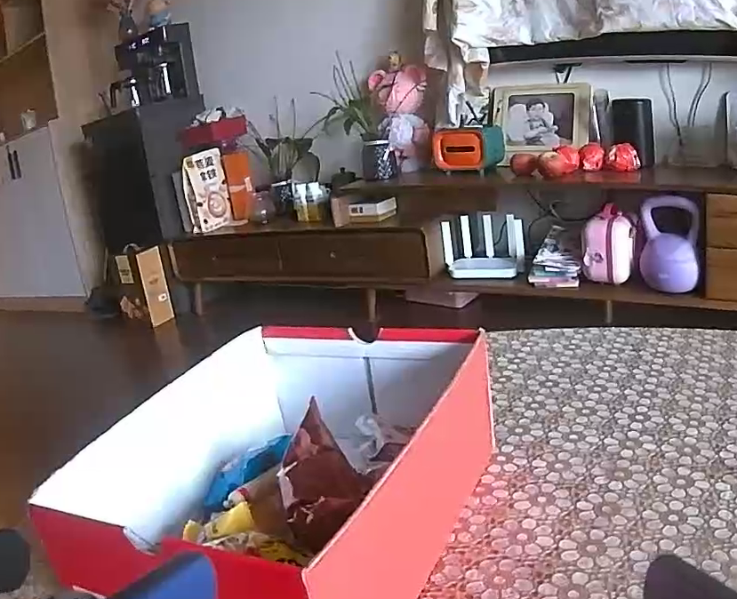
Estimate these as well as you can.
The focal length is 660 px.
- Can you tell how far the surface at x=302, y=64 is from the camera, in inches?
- 95.2 in
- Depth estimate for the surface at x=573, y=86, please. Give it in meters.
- 1.931 m
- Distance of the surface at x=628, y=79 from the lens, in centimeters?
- 184.3 cm
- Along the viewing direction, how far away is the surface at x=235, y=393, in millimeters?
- 542 mm
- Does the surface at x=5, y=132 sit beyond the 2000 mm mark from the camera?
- yes
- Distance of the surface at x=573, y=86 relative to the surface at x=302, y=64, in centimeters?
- 102.8 cm
